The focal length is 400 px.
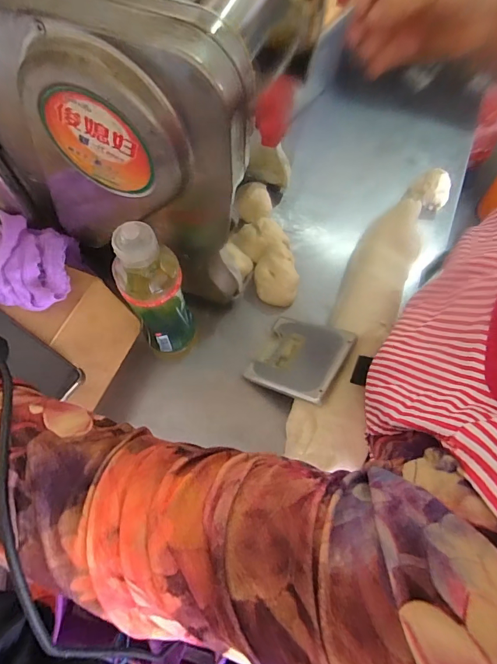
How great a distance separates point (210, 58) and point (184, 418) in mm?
417

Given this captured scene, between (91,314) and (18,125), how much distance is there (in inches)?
8.09

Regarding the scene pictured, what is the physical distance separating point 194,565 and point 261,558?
0.104 feet

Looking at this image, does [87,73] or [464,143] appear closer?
[87,73]

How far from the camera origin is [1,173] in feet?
1.509

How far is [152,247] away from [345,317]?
10.76 inches

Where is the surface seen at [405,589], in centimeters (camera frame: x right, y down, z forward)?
(5.0, 8.2, 12.4)

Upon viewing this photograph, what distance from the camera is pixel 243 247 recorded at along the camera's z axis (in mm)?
619

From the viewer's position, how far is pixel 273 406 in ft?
1.748

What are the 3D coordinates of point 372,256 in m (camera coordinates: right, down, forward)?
(0.188, -0.114, 0.604)

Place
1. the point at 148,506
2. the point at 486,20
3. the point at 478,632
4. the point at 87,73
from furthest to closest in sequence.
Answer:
the point at 486,20 → the point at 87,73 → the point at 148,506 → the point at 478,632

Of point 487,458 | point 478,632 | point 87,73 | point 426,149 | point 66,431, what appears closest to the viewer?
point 478,632

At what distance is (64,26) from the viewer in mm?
280

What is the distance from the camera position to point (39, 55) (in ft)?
0.948

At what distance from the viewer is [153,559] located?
0.575 feet

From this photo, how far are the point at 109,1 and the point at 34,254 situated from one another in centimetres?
29.1

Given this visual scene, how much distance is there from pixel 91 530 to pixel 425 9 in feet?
1.405

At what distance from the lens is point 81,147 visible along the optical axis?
1.176 feet

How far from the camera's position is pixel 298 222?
2.200ft

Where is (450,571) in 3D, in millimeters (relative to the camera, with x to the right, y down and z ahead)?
(65, 77, 125)

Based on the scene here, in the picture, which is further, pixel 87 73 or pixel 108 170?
pixel 108 170

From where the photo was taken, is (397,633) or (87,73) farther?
(87,73)

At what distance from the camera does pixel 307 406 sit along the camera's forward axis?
47.4 centimetres
